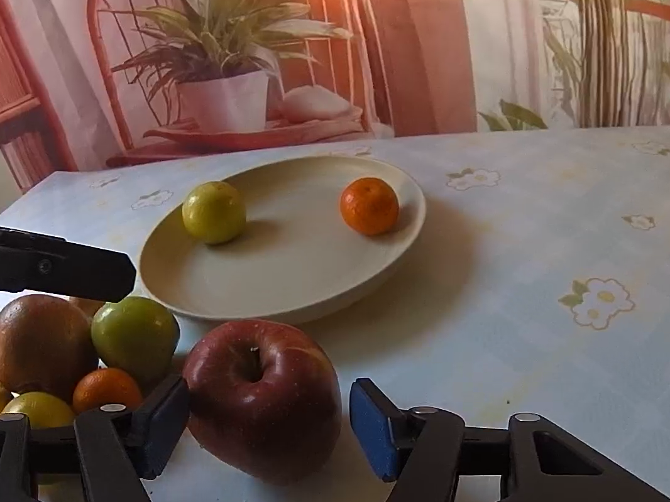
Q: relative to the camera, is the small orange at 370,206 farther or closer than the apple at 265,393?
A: Farther.
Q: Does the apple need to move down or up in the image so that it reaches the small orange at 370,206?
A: Up.
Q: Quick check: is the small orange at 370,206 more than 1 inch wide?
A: Yep.
